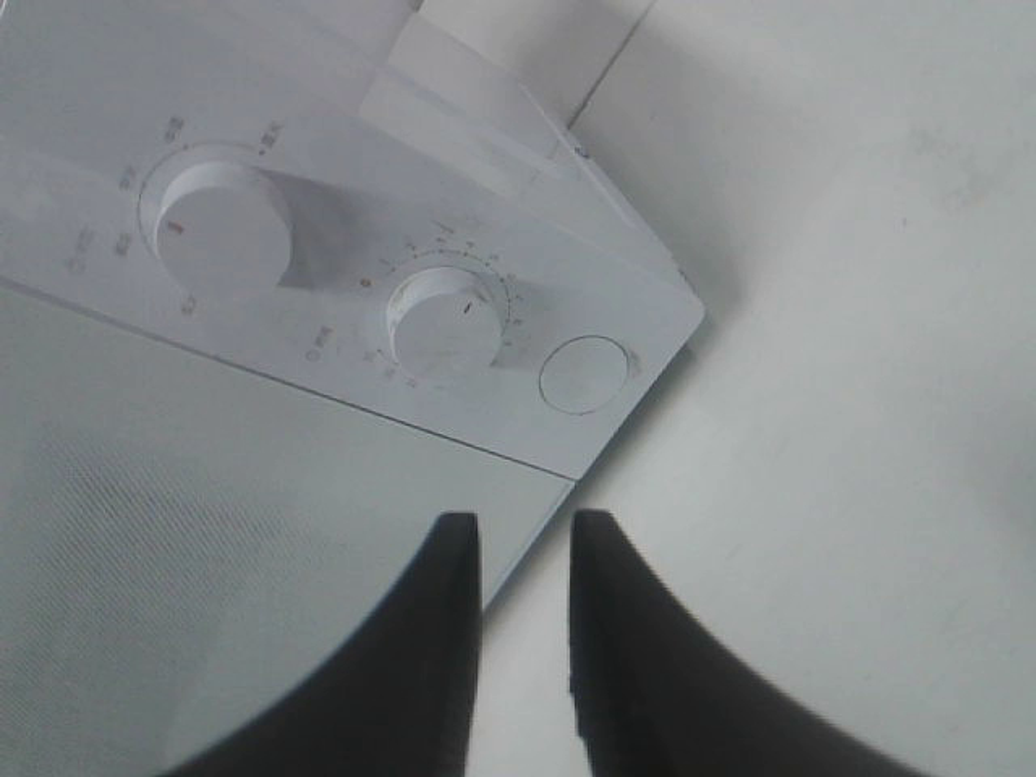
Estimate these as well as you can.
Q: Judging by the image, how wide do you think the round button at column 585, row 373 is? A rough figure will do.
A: Best guess: 34 mm.
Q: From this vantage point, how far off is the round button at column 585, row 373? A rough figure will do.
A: The round button at column 585, row 373 sits about 304 mm away.
